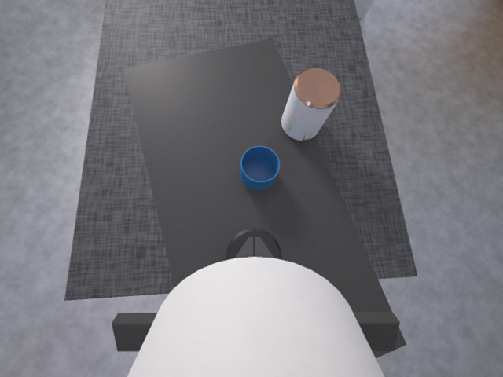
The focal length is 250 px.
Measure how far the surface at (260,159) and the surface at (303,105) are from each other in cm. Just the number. 12.2
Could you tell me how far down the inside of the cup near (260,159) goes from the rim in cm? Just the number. 4.3
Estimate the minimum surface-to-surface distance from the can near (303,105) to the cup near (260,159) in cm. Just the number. 6.4
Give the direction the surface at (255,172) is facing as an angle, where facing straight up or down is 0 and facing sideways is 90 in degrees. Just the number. 0
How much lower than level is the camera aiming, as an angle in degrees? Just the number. 73
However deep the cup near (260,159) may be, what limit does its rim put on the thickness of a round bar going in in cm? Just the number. 6.0
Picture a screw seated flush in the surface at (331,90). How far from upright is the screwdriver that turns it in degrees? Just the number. 0
